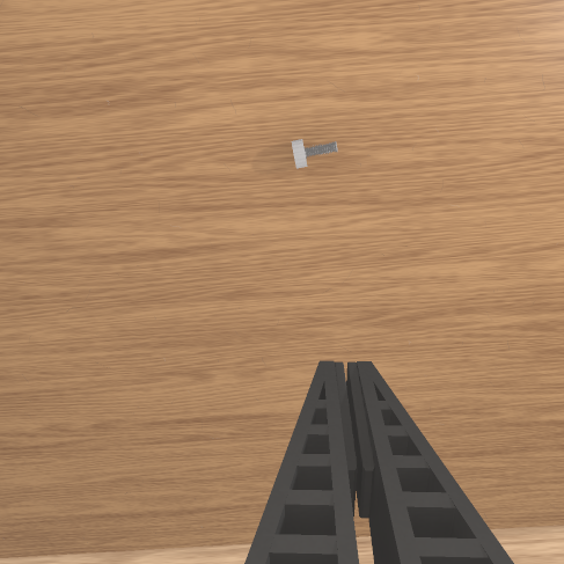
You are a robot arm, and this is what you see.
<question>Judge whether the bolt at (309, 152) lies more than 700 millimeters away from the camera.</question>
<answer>nope</answer>
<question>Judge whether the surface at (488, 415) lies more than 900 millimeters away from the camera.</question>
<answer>nope</answer>
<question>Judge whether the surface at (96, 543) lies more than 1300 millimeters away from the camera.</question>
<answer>nope</answer>
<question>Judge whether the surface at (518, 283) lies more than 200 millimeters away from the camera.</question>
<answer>yep</answer>
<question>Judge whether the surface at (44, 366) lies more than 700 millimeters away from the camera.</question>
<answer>nope</answer>
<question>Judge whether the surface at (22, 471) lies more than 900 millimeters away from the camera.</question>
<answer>nope</answer>
